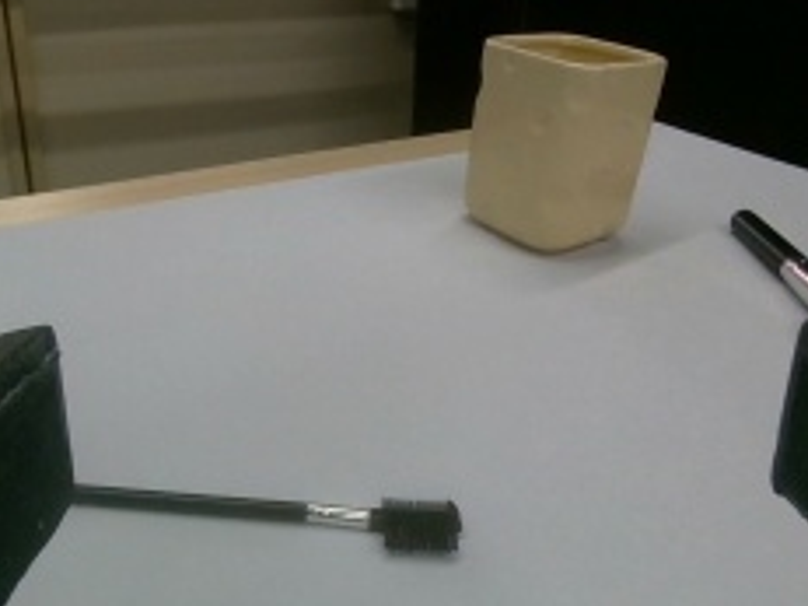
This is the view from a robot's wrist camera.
Which image direction, right or left, takes a centred tool away from the cream square cup?
left
If we cropped this photo down to only its right half, would the cream square cup still be in it?
yes
